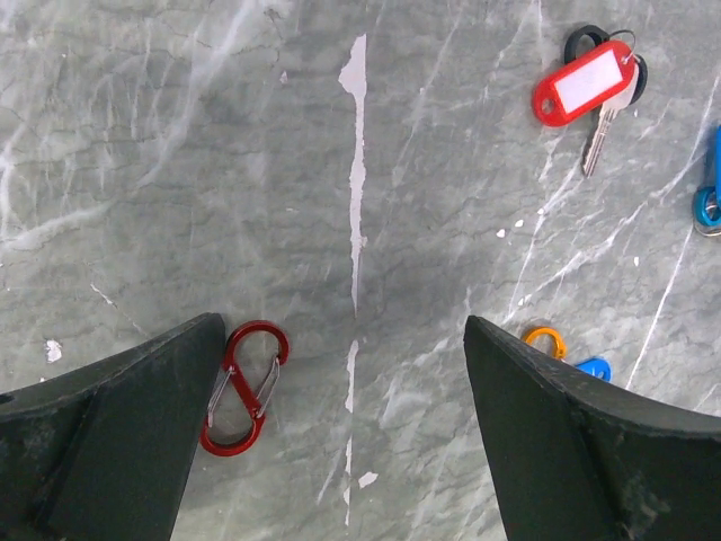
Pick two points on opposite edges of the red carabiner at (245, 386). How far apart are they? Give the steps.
Physical size ≈ 5.2 cm
Opposite edges: (222, 456), (267, 321)
Apparent size = √((267 − 222)² + (456 − 321)²) = 142 px
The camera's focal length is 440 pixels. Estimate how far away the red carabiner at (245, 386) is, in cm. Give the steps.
Distance from the camera = focal length × physical size ÷ apparent size = 440 × 5.2 ÷ 142 = 16.1 cm
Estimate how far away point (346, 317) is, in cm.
17.2
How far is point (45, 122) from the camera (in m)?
0.125
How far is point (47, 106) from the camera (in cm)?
12.5
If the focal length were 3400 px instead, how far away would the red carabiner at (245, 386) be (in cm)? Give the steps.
Distance from the camera = focal length × physical size ÷ apparent size = 3400 × 5.2 ÷ 142 = 124.5 cm
